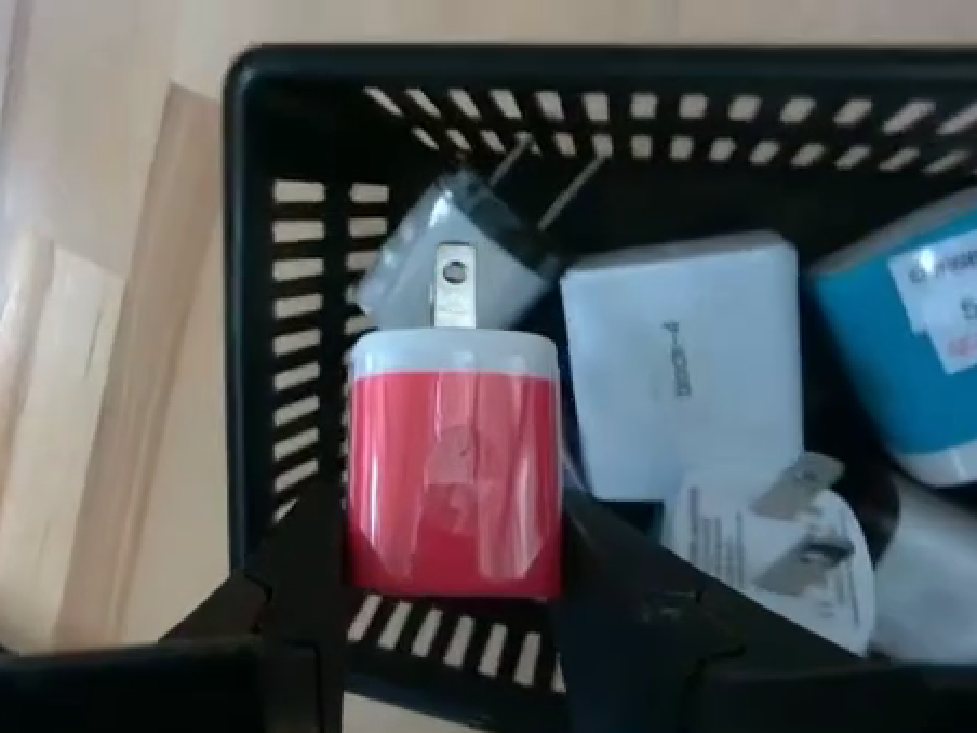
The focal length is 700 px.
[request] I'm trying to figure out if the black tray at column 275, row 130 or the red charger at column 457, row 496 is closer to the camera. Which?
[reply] Pretty sure it's the red charger.
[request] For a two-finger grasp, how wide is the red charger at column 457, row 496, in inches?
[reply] It measures about 1.1 in.
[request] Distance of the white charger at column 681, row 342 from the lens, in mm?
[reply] Looks like 108 mm.
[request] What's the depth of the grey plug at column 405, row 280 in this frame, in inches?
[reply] Around 5.0 in.
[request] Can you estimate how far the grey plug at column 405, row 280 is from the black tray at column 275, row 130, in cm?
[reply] Just about 3.3 cm.
